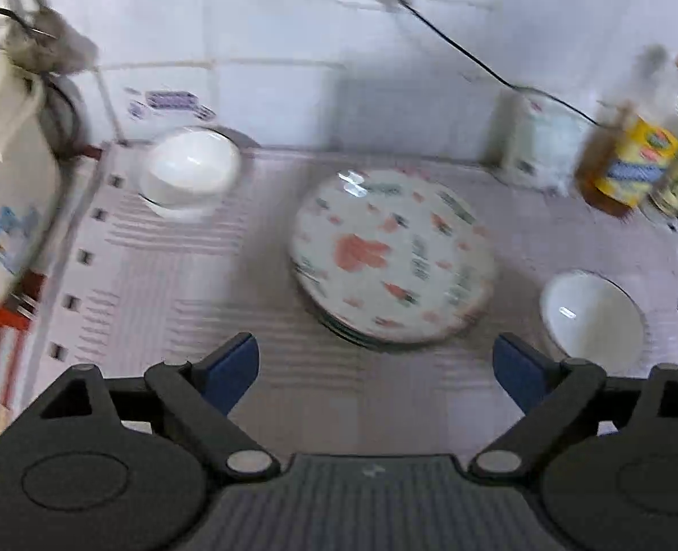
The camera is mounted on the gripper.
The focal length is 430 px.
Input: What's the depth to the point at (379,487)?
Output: around 58 mm
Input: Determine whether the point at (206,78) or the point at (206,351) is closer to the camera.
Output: the point at (206,351)
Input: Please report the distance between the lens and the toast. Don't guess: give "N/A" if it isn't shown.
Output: N/A
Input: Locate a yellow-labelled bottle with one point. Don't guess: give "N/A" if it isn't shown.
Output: (629,156)
